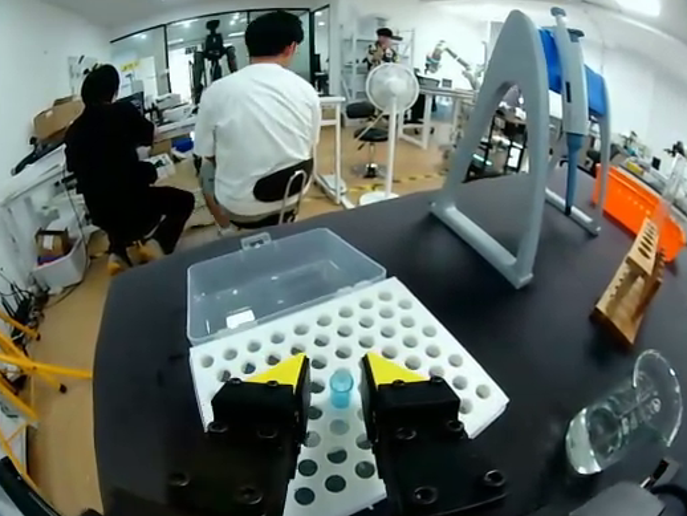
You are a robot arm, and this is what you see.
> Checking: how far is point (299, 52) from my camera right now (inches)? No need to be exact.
Its depth is about 177 in.
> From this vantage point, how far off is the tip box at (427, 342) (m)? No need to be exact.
I'd estimate 0.14 m.
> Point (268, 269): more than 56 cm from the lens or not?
nope
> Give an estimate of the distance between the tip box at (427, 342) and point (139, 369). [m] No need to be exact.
I'd say 0.22 m.
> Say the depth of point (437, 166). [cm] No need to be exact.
The camera is 265 cm from point (437, 166).
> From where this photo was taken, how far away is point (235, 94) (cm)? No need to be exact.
About 77 cm.
